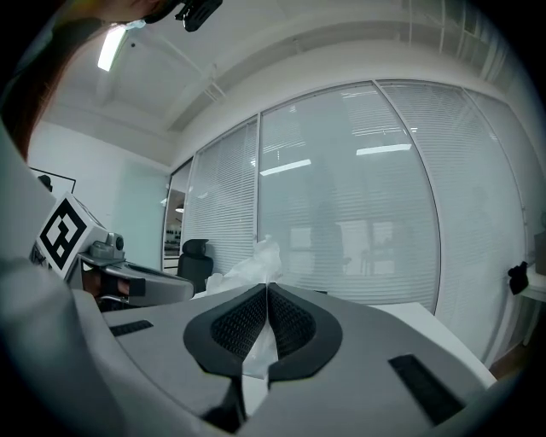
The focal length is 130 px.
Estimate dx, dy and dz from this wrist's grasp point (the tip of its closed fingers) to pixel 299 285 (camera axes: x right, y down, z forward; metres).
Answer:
(0.152, 0.322, 0.559)

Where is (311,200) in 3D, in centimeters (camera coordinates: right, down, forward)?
(21.9, -10.4, 70.8)

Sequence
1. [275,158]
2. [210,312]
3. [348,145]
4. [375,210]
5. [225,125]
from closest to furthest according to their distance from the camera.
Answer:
[210,312] → [375,210] → [348,145] → [275,158] → [225,125]

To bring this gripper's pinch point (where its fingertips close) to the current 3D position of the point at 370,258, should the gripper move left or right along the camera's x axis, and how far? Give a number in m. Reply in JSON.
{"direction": "right", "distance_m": 0.473}

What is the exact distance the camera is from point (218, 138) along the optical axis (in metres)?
1.294

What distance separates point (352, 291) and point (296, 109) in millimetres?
1309

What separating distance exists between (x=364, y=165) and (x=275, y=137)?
0.665 meters

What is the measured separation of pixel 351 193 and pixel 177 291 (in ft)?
2.442

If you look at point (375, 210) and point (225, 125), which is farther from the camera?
point (225, 125)

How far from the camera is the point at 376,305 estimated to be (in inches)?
17.71

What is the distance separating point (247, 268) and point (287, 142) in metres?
0.949

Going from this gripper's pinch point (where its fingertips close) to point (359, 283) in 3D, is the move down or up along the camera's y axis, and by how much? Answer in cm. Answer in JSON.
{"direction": "down", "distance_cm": 26.6}

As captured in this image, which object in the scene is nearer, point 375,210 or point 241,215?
point 375,210

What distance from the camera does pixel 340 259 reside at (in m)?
0.588

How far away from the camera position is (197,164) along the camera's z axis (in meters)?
1.435

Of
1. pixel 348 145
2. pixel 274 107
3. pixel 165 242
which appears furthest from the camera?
pixel 165 242

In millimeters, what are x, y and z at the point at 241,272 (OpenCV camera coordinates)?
(-30, 53, 118)

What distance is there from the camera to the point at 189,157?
1.547 meters

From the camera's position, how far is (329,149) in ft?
2.273

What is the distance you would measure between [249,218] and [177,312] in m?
0.858

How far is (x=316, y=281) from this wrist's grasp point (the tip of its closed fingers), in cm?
63.6

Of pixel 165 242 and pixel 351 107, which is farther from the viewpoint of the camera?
pixel 165 242

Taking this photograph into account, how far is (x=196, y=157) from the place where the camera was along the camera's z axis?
147.4cm

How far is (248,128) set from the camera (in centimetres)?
109.0

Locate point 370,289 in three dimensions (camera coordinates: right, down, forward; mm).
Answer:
(471, 344, 487)

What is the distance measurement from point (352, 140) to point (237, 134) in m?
1.061

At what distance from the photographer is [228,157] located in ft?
3.756
